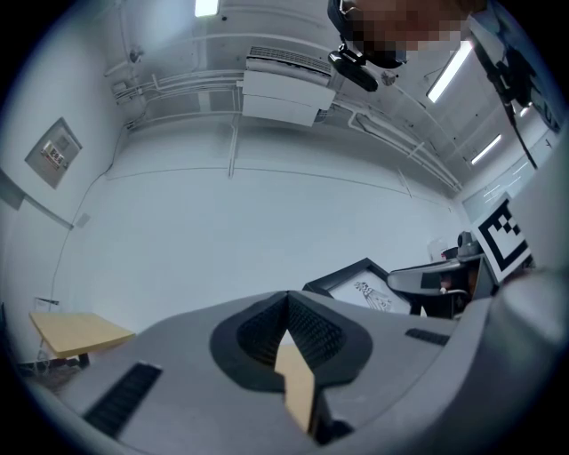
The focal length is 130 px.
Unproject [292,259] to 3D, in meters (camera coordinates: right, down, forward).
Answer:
(0.042, 0.200, 0.827)

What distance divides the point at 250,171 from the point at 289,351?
122.6 centimetres

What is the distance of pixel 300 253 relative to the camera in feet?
2.79

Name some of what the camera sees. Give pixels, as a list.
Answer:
- white air cooler (284,89)
- small sign (55,154)

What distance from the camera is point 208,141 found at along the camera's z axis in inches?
41.91

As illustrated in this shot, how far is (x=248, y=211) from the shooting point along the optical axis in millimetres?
884

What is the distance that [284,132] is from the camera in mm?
1340

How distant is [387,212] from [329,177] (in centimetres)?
72.2

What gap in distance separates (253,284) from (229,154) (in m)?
1.07

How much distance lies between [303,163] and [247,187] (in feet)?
1.94

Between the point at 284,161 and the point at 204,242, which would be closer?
the point at 204,242

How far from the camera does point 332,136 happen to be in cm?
154.0

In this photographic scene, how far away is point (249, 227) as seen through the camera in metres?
0.84

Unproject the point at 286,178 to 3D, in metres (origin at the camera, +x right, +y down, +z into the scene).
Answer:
(0.012, -0.406, 1.067)

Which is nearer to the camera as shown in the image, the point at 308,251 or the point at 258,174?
the point at 308,251

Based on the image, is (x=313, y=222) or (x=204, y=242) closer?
(x=204, y=242)

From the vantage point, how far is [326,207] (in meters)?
1.04

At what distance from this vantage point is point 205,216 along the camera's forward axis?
807mm
